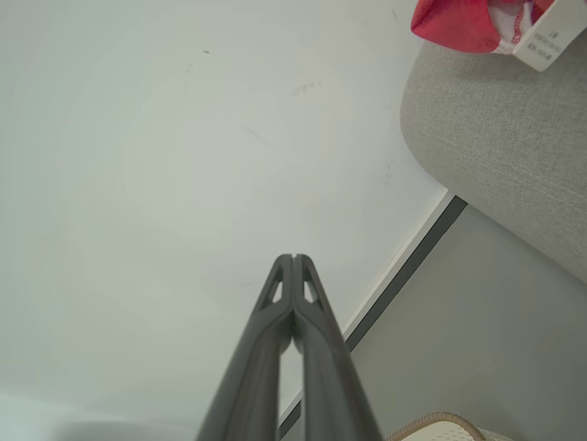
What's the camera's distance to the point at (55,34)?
45.4 centimeters

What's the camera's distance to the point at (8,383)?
73.9 centimeters

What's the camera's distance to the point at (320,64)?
52.0 centimeters

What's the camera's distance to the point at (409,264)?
71.9 centimeters

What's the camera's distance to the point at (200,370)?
79.4 centimeters

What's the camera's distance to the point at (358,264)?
70.9 centimeters

